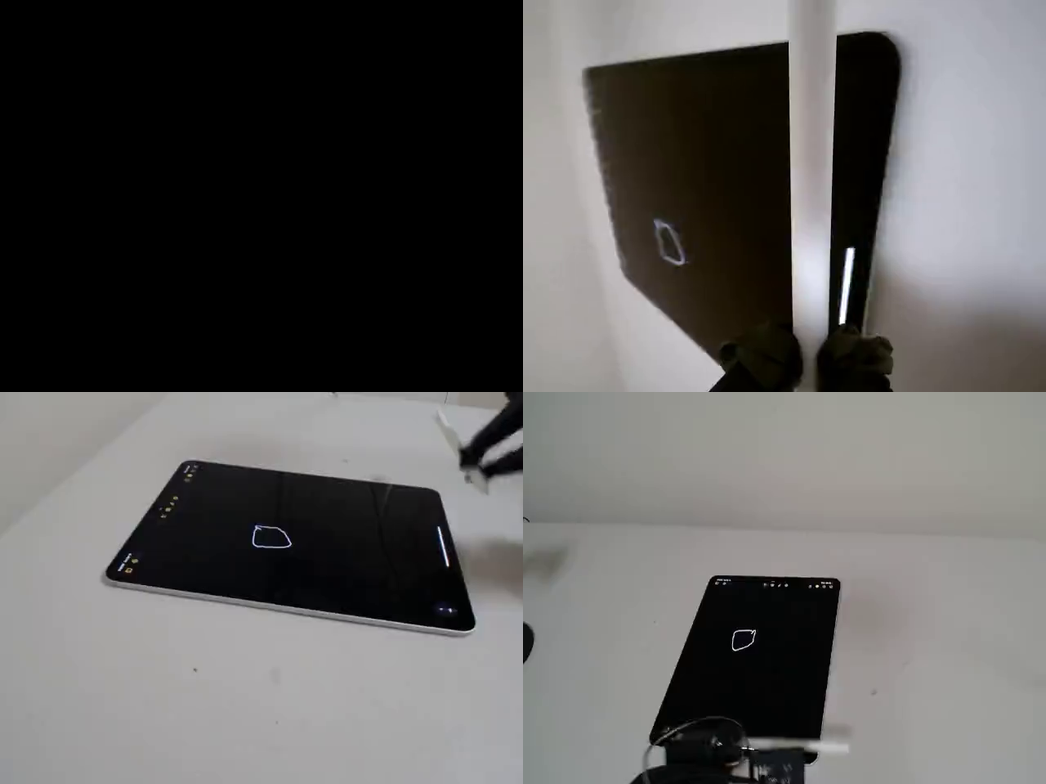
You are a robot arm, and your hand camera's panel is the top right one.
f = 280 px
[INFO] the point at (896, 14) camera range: 3 in
